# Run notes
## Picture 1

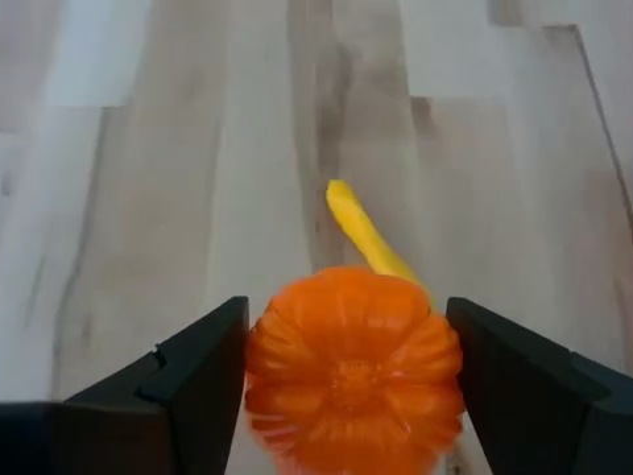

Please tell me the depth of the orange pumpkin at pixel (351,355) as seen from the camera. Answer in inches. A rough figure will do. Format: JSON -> {"answer_in": 4}
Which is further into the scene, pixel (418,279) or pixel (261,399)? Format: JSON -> {"answer": "pixel (418,279)"}
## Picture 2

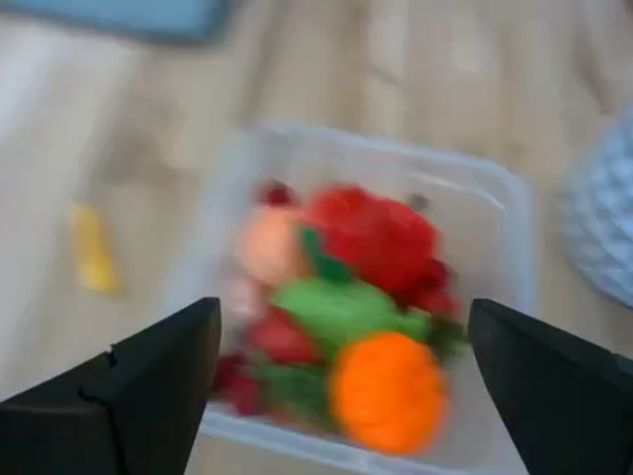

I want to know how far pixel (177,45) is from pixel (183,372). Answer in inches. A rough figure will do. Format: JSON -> {"answer_in": 14}
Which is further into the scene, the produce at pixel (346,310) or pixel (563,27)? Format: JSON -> {"answer": "pixel (563,27)"}
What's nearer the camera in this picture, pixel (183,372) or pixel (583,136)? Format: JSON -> {"answer": "pixel (183,372)"}
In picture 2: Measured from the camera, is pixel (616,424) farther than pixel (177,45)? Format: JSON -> {"answer": false}
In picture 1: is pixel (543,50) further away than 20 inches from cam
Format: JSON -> {"answer": false}
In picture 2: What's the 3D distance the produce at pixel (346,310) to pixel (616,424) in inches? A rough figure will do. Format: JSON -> {"answer_in": 6}
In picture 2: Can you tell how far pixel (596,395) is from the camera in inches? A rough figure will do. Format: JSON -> {"answer_in": 3}
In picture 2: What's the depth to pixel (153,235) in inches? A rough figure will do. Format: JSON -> {"answer_in": 11}
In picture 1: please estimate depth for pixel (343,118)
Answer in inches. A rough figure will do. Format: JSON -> {"answer_in": 8}
